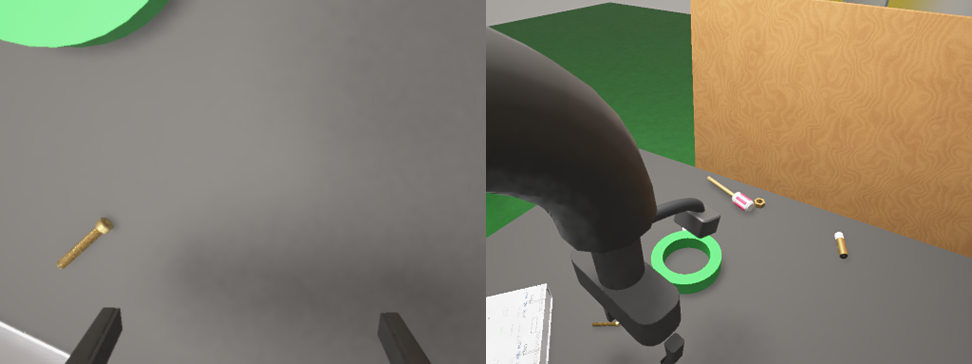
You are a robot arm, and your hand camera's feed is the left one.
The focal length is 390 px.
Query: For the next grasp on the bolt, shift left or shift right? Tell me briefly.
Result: I'm going with left.
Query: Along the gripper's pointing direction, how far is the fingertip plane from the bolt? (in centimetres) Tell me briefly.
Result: About 4.9 centimetres, forward only.
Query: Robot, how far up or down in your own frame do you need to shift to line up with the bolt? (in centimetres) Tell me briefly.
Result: 0.6 centimetres up.
